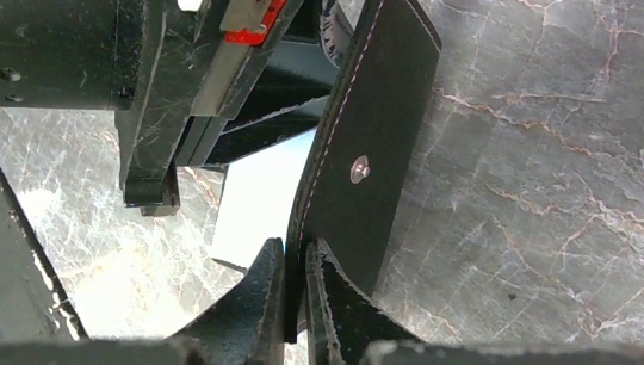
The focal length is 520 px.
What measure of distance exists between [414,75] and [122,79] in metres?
0.095

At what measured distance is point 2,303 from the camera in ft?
1.013

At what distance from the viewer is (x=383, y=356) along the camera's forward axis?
0.119 feet

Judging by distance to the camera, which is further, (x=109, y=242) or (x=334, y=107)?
(x=109, y=242)

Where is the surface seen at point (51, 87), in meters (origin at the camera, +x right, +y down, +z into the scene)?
(-0.057, -0.020, 0.106)

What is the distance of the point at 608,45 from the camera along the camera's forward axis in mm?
179

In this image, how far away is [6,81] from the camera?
4.00 inches

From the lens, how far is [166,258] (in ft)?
0.842

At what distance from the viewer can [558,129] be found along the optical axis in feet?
0.601

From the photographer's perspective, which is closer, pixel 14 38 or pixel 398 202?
pixel 14 38

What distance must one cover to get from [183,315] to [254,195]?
0.076m

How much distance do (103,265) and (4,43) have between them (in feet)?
0.666

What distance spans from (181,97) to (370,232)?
3.50 inches

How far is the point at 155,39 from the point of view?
9.3 cm

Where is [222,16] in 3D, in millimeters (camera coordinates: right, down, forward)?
(-17, -28, 87)

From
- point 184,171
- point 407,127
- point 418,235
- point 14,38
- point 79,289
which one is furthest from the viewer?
point 79,289

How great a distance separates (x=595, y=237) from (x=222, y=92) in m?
0.135

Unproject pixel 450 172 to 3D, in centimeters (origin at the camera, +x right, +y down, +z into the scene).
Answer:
(4.9, -0.4, 19.8)

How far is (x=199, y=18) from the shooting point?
0.087 meters

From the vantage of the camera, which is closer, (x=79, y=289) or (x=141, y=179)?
(x=141, y=179)

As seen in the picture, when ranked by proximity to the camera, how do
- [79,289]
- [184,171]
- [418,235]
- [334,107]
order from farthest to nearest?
1. [79,289]
2. [184,171]
3. [418,235]
4. [334,107]

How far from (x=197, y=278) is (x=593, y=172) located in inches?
6.87

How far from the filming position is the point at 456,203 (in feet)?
0.644
